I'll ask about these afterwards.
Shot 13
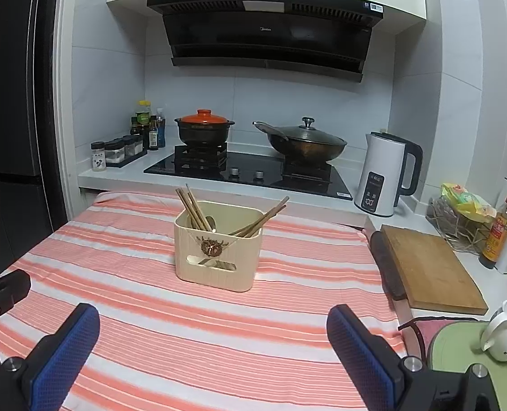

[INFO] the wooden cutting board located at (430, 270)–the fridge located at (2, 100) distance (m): 1.585
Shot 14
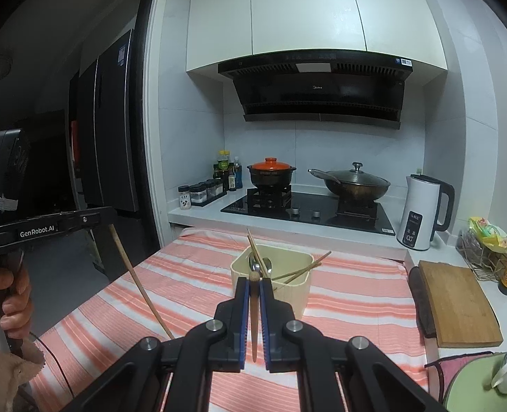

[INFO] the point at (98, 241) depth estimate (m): 1.407
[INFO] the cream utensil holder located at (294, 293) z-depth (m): 0.374
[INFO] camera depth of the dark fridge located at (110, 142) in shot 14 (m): 0.968
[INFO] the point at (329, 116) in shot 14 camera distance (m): 1.093
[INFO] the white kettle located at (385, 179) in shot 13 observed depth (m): 0.765
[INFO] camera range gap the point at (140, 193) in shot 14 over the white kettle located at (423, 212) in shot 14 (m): 0.389
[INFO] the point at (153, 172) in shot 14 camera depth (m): 0.874
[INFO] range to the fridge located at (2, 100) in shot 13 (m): 0.747
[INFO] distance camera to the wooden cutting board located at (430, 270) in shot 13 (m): 0.512
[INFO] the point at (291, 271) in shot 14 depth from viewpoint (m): 0.498
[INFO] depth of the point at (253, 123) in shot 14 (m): 1.288
